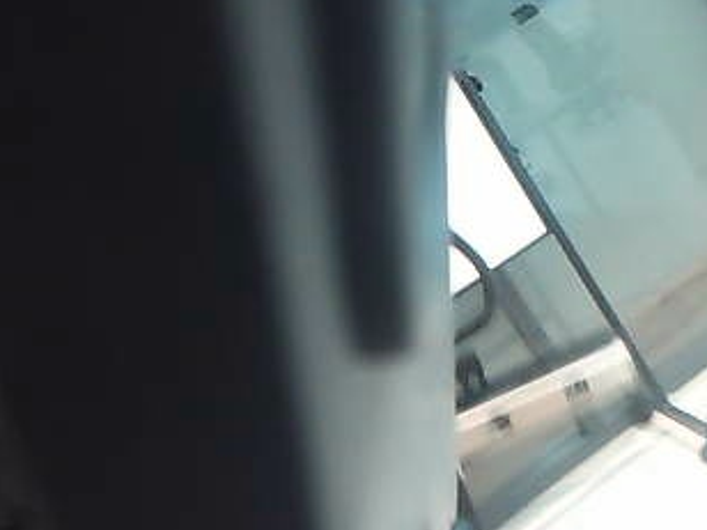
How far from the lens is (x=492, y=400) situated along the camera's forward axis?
261mm

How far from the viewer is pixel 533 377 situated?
269mm

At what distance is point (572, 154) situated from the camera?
3122 millimetres

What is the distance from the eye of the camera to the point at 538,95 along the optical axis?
3111 mm

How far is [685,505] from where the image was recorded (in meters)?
0.948

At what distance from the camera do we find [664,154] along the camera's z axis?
3102 millimetres

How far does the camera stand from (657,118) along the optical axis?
309.2cm

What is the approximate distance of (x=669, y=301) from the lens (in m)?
3.134
